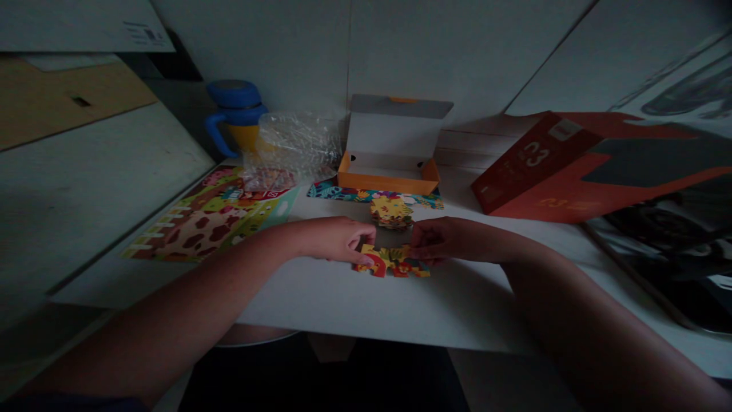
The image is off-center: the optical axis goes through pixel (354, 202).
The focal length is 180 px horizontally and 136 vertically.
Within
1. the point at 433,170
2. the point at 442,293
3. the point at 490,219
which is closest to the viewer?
the point at 442,293

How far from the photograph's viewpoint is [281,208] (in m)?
0.369

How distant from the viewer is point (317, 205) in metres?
0.380

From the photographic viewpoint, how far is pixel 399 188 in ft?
1.366

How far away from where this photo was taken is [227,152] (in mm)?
409

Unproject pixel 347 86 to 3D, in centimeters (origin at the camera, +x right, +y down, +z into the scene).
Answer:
(-1.4, -32.9, 37.6)

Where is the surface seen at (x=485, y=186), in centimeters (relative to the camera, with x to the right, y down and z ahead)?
(29.8, -5.0, 40.1)

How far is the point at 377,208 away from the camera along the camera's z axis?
12.38 inches

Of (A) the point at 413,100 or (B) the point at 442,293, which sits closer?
(B) the point at 442,293

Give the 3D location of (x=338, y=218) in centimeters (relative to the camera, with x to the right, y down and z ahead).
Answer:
(-2.3, 2.9, 25.8)

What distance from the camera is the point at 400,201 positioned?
330 millimetres

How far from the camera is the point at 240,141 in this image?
0.406 metres

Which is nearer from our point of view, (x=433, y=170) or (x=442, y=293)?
(x=442, y=293)

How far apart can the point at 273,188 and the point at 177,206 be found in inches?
7.44

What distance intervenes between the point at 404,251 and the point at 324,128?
0.382 meters

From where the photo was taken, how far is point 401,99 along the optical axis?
1.266 feet

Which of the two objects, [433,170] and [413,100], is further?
[433,170]

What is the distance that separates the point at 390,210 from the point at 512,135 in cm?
39.5

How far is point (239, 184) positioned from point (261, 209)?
11.6cm

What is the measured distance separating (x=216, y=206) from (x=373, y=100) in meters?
0.452

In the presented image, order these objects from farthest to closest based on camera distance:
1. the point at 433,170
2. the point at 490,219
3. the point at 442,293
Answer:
the point at 433,170
the point at 490,219
the point at 442,293

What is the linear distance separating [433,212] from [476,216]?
0.294ft

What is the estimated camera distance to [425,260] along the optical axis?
0.271 metres
